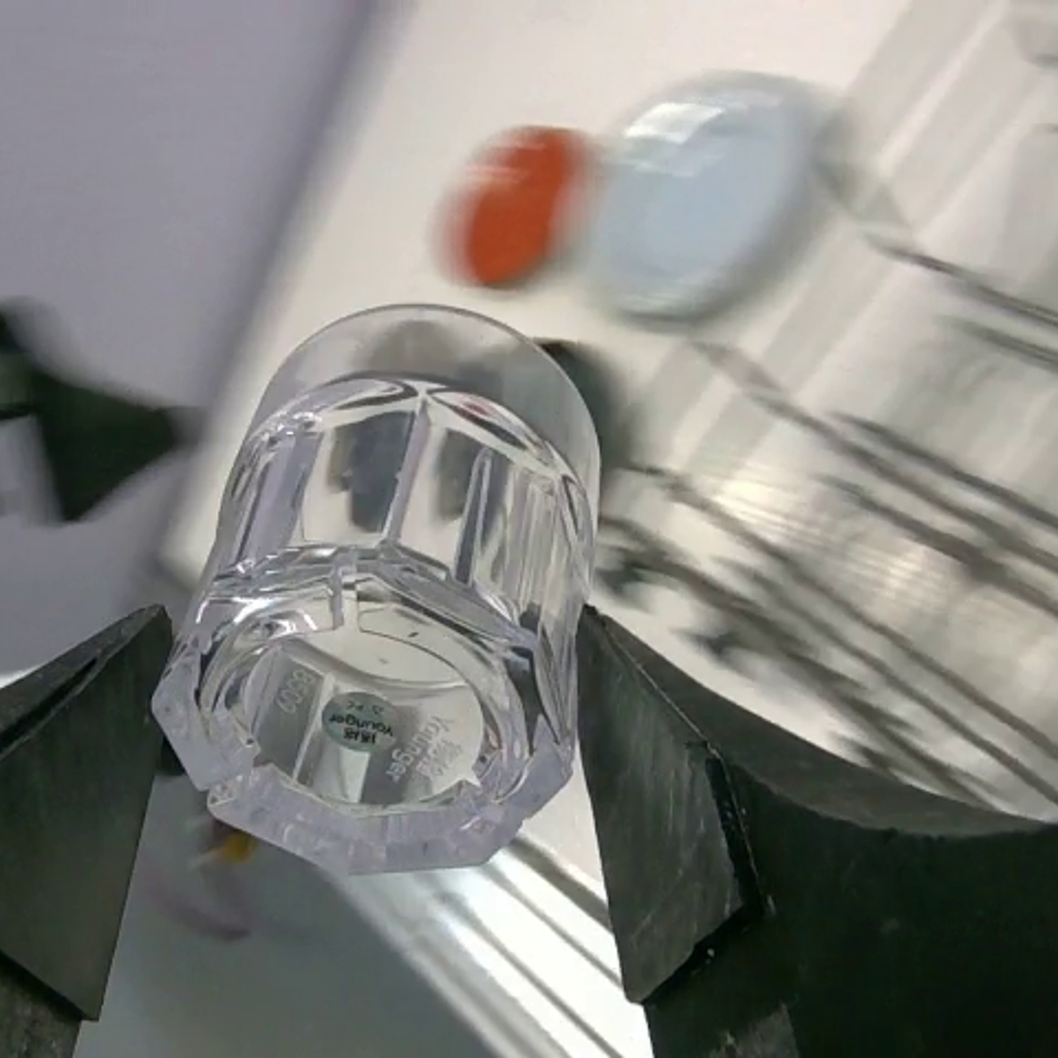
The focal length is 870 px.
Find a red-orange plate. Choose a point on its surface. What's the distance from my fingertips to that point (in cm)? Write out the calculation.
Where the fingertips would meet: at (370, 632), depth ≈ 14.9 cm
Red-orange plate: at (512, 203), depth ≈ 59.7 cm
Ahead = object depth - fingertip depth = 59.7 - 14.9 = 44.8 cm
Right of the fingertips ≈ 8.2 cm
Down from the fingertips ≈ -24.0 cm
Distance = √(ahead² + right² + down²) = √(44.8² + 8.2² + (-24.0)²) = 51.5 cm
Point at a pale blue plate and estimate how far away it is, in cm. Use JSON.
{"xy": [704, 195], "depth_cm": 49.7}
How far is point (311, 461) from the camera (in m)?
0.147
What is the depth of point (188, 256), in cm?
82.0
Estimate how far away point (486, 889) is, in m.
0.476
